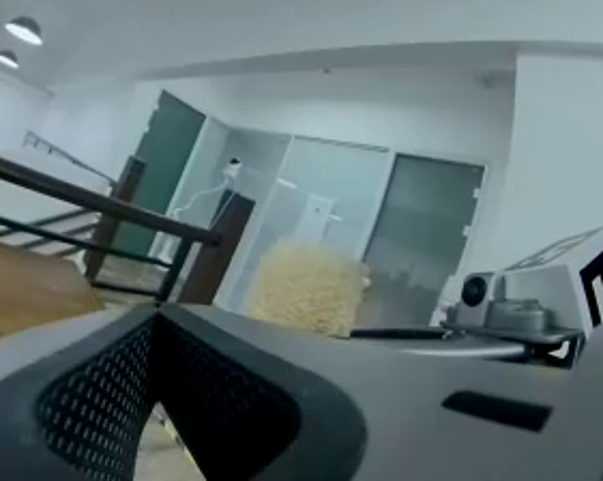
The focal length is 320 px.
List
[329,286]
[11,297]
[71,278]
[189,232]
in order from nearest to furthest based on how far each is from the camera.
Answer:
1. [329,286]
2. [11,297]
3. [71,278]
4. [189,232]

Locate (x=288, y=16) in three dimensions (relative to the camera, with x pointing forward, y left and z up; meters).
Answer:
(1.889, -0.024, 1.443)

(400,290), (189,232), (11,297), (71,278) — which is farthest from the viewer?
(400,290)

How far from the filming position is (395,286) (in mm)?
3562

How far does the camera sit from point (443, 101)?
11.209 ft

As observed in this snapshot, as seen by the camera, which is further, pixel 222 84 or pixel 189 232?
pixel 222 84

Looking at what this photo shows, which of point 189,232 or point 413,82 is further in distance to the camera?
point 413,82

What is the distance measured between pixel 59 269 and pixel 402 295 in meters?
3.146

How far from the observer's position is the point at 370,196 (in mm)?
3797

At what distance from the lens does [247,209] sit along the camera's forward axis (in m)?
2.054

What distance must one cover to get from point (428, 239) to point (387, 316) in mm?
830

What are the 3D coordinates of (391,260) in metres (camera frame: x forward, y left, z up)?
(3.630, -0.911, -0.217)

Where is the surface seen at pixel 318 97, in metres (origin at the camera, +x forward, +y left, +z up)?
(4.127, -0.311, 1.793)

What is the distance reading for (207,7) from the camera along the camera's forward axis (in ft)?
7.701

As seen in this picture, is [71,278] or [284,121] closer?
[71,278]

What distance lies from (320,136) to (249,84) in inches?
58.94

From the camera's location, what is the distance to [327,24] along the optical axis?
173.3 centimetres

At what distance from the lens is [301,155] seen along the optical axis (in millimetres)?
4261

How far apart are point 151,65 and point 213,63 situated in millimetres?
970

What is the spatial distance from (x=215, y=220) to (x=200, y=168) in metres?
3.108

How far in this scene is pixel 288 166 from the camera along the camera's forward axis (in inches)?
170.56

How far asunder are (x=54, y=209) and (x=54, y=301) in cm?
206.8

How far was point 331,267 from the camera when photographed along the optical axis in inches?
6.71
